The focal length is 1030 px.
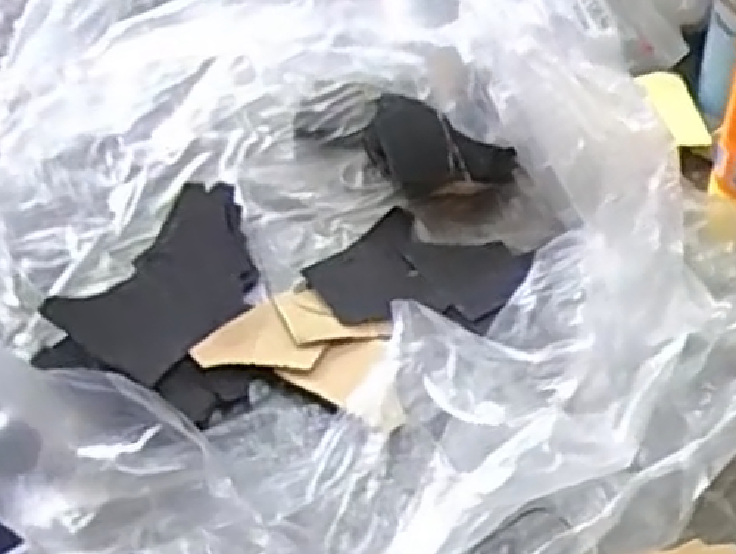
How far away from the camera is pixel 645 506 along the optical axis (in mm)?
547

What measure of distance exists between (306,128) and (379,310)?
0.614ft

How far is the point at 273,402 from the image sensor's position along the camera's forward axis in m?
0.630

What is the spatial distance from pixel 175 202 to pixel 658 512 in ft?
1.320

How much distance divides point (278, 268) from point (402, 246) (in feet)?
0.283

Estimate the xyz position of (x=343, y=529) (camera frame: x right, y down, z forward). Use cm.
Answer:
(-1.3, 13.6, 55.2)

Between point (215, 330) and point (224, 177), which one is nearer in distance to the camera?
point (215, 330)

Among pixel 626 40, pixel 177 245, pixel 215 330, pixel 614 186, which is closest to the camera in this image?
pixel 614 186

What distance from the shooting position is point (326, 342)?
2.143 feet

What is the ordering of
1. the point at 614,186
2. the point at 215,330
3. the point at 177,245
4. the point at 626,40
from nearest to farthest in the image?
the point at 614,186
the point at 215,330
the point at 177,245
the point at 626,40

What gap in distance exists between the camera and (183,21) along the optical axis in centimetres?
66.5

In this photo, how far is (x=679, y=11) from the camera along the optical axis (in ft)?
2.542

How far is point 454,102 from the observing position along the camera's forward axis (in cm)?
65.1

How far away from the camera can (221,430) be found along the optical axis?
61.6 cm

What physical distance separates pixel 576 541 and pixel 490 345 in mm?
131

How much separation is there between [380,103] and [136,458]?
0.335m

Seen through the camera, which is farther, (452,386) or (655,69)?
(655,69)

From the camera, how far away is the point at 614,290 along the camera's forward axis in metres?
0.567

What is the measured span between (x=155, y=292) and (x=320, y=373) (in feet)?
0.405

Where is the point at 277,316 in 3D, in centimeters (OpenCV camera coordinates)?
(-5.8, 2.5, 66.8)

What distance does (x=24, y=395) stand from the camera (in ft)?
1.990

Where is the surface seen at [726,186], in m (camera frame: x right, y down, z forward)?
(0.239, -0.061, 0.672)
